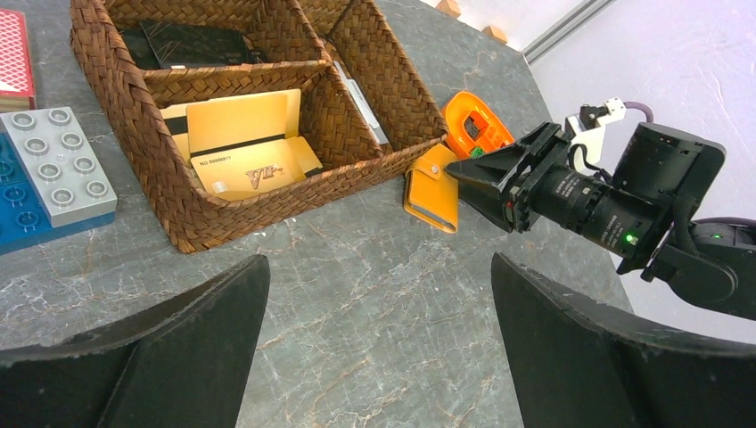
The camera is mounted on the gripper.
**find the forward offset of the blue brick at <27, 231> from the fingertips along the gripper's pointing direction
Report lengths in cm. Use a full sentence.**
To be level with the blue brick at <27, 231>, the gripper must still advance 4.7 cm.

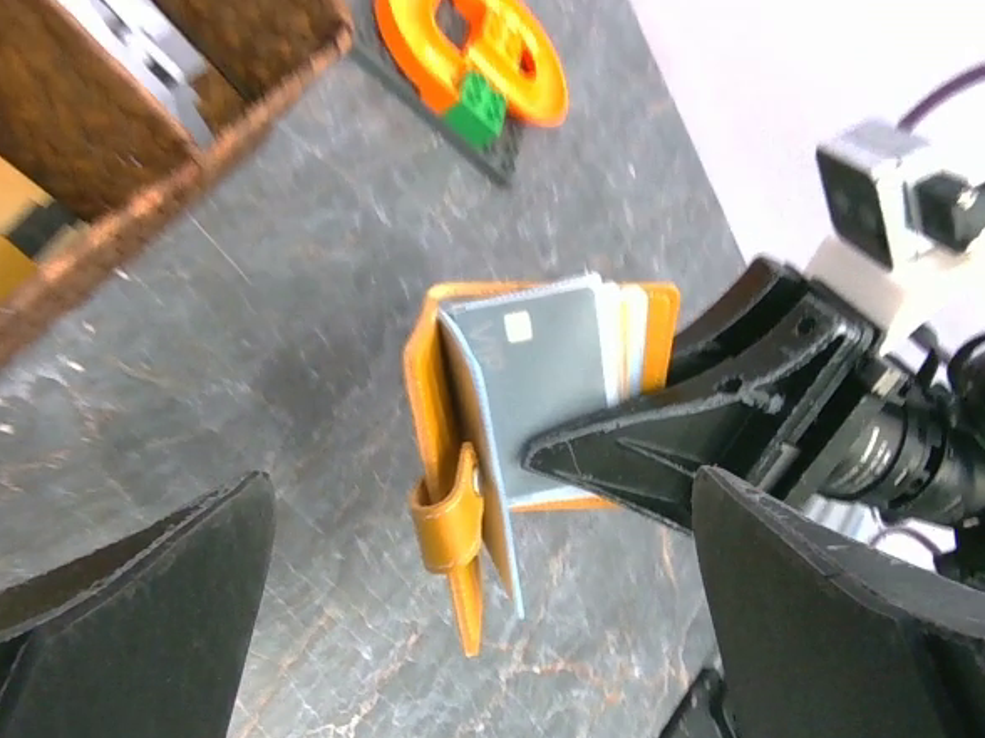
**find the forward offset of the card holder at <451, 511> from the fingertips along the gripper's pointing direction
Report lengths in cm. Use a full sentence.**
To be level with the card holder at <451, 511>, the gripper must still advance 1.8 cm.

